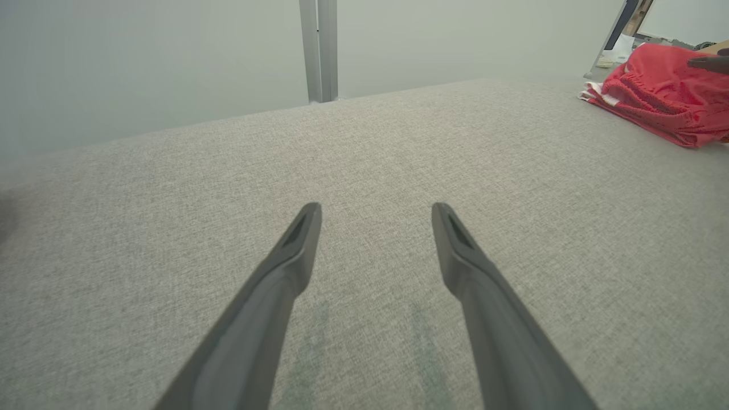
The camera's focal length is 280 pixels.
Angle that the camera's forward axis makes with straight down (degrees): 46°
